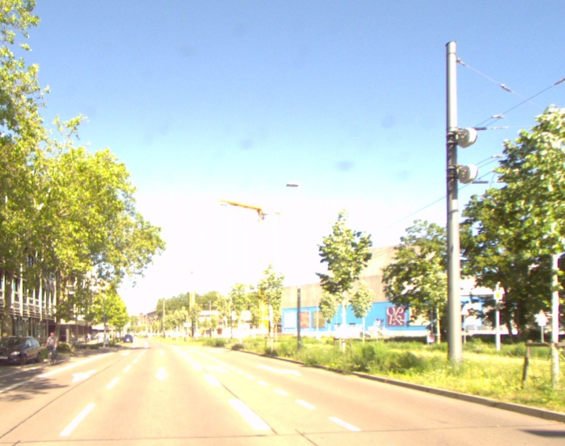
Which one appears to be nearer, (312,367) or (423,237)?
(312,367)

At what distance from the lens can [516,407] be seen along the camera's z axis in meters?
8.87

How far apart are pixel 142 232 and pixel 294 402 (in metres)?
29.8

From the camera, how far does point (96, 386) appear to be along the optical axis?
1250 centimetres

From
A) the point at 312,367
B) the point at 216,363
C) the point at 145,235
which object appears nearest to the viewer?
the point at 312,367

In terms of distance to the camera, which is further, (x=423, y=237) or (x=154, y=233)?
(x=423, y=237)

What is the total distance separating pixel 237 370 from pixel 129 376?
15.0ft

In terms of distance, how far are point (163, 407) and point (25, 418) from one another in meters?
2.93

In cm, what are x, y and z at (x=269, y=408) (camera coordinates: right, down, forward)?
(-22, 384, 916)

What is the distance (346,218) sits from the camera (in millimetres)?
20134

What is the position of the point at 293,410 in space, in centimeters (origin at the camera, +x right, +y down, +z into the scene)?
(26, 377, 900)

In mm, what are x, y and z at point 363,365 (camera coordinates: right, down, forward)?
(2568, 4557, 15046)

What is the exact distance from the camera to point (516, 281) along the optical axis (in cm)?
4787

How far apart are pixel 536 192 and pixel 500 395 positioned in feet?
13.3

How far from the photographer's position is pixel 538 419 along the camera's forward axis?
8.03 m

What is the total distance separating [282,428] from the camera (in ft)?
24.0

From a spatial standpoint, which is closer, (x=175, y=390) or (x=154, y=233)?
(x=175, y=390)

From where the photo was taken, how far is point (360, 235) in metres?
20.3

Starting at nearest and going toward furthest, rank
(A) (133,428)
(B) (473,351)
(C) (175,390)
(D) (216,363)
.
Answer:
1. (A) (133,428)
2. (C) (175,390)
3. (D) (216,363)
4. (B) (473,351)

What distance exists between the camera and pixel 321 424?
7.67 metres

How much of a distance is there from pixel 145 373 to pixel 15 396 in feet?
21.2

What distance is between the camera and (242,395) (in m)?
11.0

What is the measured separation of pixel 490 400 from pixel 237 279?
31.8 meters
